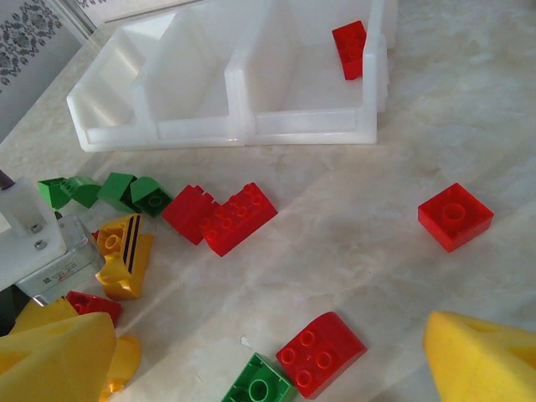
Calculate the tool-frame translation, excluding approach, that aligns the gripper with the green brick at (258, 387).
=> 0.3 inches to the left; 4.8 inches down.
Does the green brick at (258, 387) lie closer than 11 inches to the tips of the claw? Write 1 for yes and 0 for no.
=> 1
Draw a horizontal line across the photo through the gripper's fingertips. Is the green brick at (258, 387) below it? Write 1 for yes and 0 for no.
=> 1.
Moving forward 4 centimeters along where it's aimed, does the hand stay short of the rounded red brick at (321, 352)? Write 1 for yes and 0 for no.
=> 1
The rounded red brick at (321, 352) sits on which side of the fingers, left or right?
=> Right.
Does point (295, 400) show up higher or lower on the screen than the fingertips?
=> Lower.
